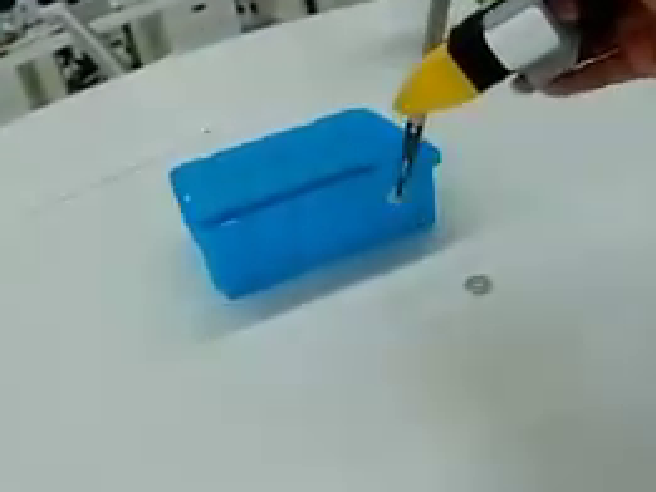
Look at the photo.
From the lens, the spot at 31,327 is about 339 mm away.
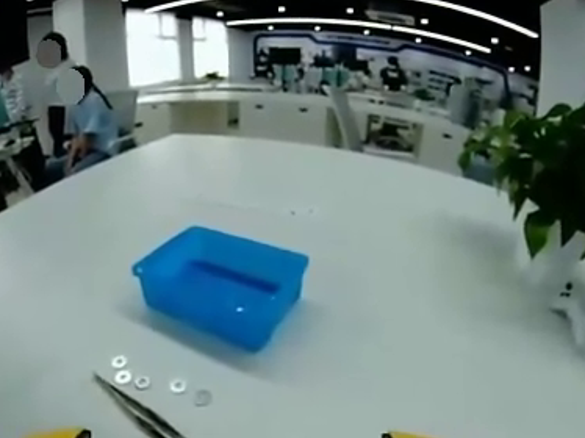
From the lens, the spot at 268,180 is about 768 mm away.
